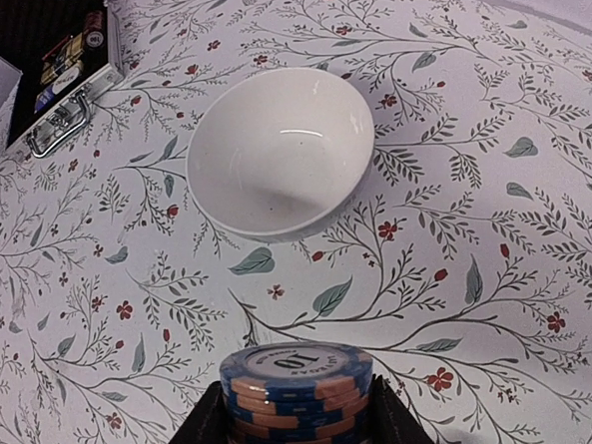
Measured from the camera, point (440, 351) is 19.2 cm away.
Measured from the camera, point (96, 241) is 28.4 cm away.
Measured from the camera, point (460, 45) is 27.0 cm away.
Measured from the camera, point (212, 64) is 33.0 cm away.
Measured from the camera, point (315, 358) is 8.6 cm away.
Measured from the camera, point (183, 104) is 31.7 cm away.
